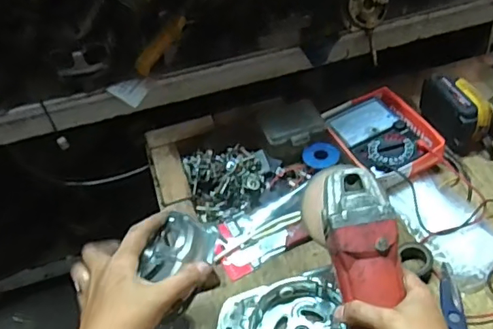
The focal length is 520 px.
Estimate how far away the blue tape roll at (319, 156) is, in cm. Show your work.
Endpoints: (301, 156), (340, 156)
Physical span ~ 5.9 cm
Span in pixels = 340 - 301 = 39 px
Depth = focal length * physical span / span in pixels = 520 * 5.9 / 39 = 78.7 cm
